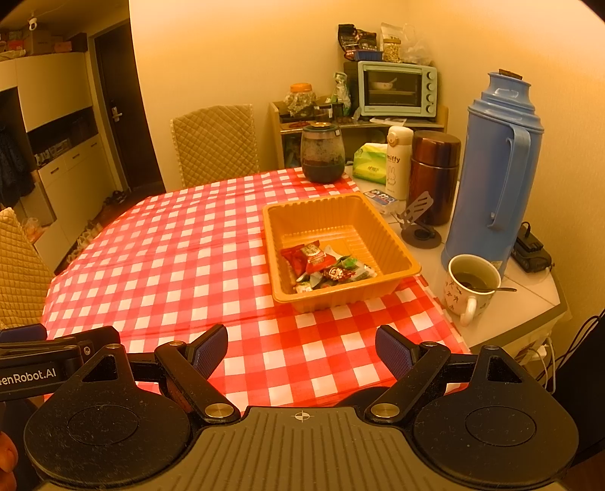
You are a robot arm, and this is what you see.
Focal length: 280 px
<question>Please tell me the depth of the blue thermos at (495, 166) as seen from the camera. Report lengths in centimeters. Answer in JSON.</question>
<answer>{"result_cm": 30.7}</answer>
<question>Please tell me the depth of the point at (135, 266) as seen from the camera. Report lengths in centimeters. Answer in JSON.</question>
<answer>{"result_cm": 55.2}</answer>
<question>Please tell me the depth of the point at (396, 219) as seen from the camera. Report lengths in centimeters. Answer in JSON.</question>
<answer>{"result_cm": 61.5}</answer>
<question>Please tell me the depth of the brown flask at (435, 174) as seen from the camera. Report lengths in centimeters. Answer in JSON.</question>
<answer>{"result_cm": 52.2}</answer>
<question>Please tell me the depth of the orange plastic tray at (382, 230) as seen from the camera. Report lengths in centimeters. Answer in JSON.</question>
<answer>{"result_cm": 48.2}</answer>
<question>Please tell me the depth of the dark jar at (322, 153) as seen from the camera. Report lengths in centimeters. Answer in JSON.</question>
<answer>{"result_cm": 73.0}</answer>
